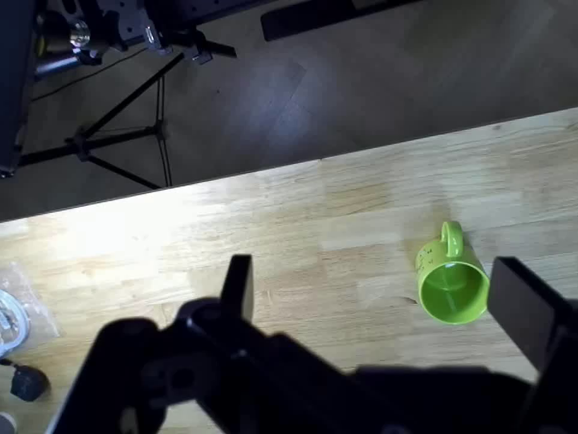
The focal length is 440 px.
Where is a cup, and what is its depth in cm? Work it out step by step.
Pixel: (448, 289)
Endpoints: (428, 241), (470, 322)
Size in pixels = √((470 − 428)² + (322 − 241)²) = 91 px
True size ≈ 11.8 cm
Distance from the camera = focal length × true size ÷ size in pixels = 440 × 11.8 ÷ 91 = 57.1 cm
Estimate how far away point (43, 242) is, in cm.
77.2
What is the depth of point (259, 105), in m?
1.362
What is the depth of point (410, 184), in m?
0.610
